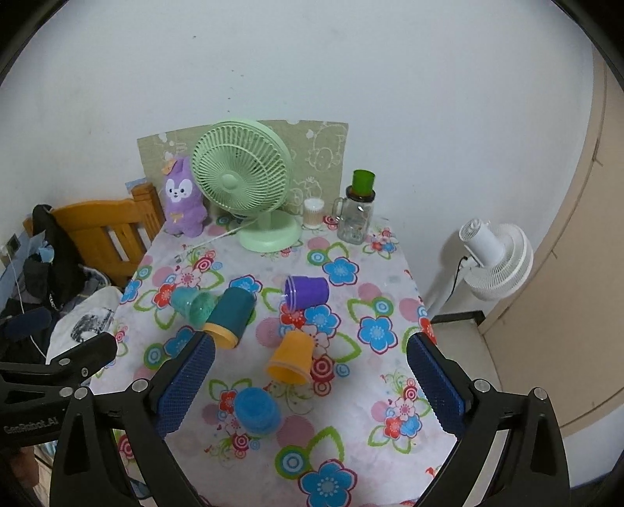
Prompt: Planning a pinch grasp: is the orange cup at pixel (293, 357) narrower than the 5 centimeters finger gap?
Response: Nope

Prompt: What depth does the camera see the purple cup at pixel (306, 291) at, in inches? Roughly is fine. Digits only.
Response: 17

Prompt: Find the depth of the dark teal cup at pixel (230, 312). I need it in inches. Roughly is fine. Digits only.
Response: 16

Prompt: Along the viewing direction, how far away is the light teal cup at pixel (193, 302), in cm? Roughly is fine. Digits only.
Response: 39

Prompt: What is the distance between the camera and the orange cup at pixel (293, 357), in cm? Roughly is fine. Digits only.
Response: 33

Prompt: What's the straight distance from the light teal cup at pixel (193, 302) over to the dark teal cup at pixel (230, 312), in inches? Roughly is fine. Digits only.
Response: 3

